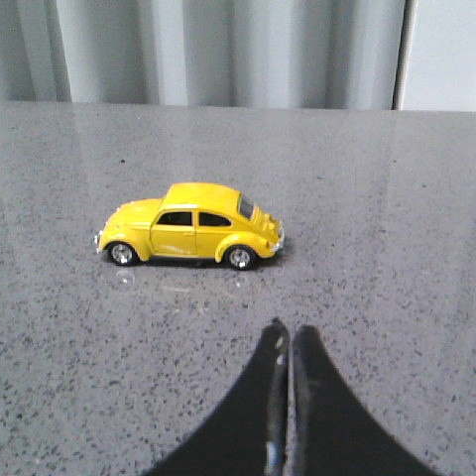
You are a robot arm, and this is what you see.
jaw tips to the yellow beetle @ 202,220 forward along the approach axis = 0.165 meters
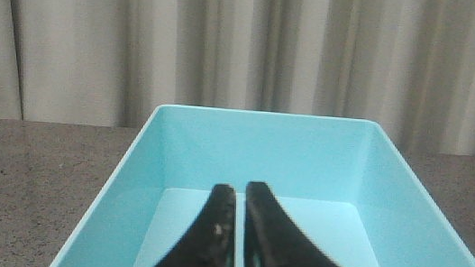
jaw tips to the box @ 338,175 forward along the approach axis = 0.343 meters
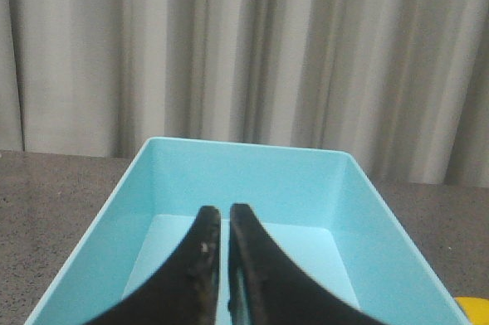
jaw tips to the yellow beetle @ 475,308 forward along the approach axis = 0.178 meters
